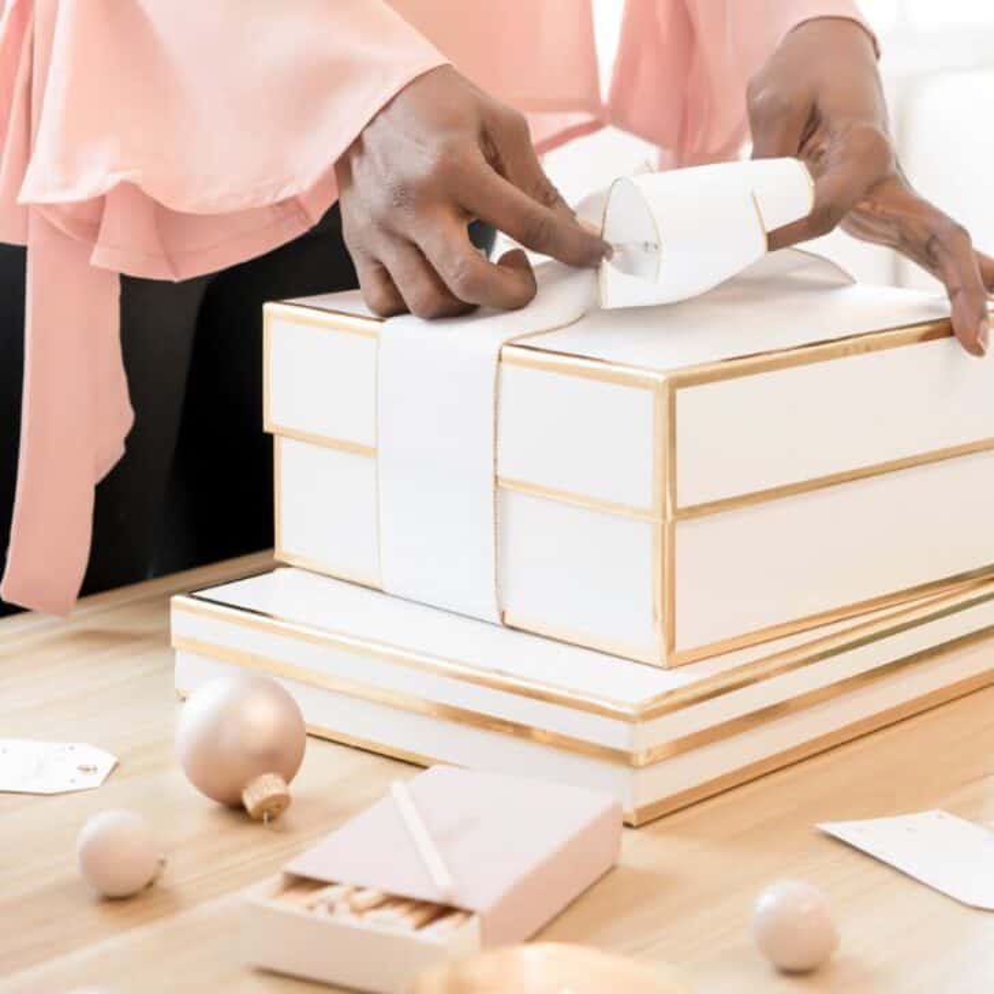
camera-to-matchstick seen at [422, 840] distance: 3.4ft
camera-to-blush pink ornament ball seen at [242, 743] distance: 3.8ft
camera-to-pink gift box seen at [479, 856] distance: 3.4ft
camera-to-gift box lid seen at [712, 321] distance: 4.0ft
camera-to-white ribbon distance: 4.0ft
